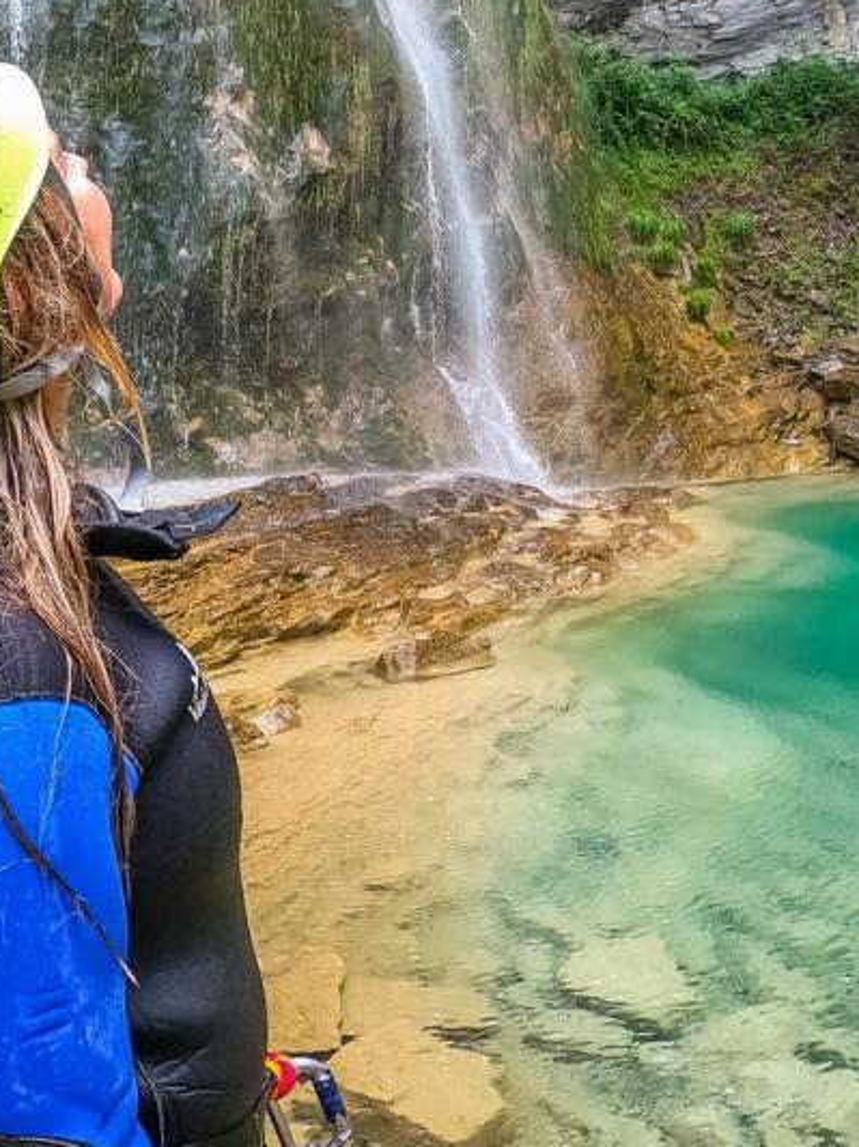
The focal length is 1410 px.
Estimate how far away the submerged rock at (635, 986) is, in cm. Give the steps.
Opposite edges: (568, 955), (696, 1006)
True size ≈ 32.2 cm
Apparent size = √((696 - 568)² + (1006 - 955)²) = 138 px
Distance = focal length × true size / apparent size = 1410 × 32.2 / 138 = 329.0 cm
